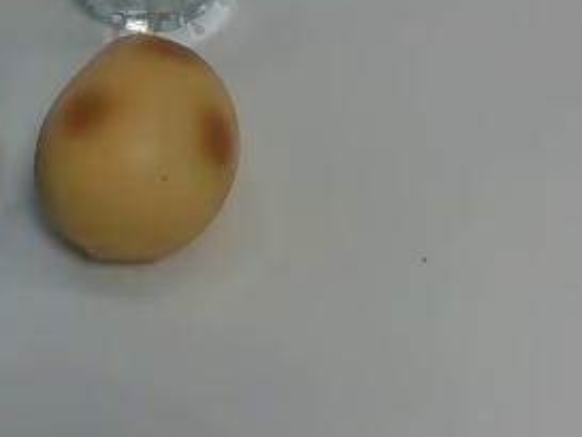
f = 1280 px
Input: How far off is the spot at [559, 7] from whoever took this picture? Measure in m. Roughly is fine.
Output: 0.50 m
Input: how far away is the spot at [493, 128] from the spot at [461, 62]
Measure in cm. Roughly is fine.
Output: 3 cm
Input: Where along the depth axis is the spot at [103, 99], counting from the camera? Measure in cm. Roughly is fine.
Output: 39 cm
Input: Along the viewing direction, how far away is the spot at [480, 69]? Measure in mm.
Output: 485 mm
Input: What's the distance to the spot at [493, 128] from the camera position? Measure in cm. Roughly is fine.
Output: 47 cm
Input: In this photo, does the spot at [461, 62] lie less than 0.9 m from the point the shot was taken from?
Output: yep
